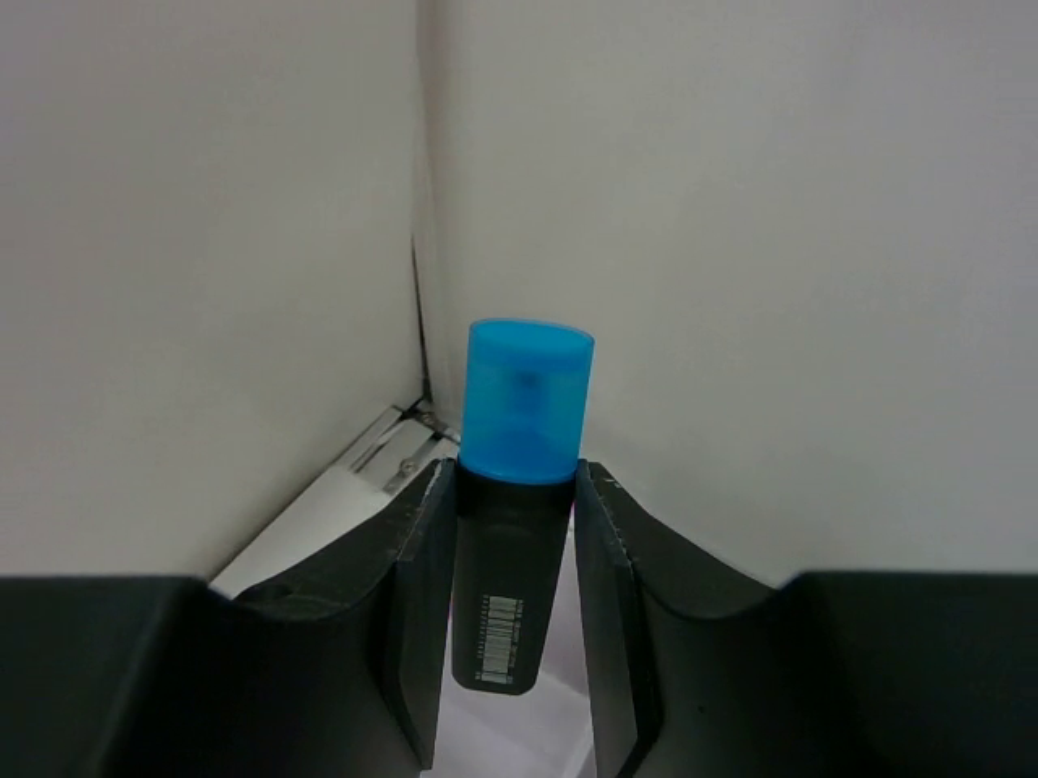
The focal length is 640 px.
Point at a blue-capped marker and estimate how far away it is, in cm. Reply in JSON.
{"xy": [527, 376], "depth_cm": 12.2}
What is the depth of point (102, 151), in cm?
21.0
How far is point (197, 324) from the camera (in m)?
0.28
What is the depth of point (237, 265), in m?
0.29
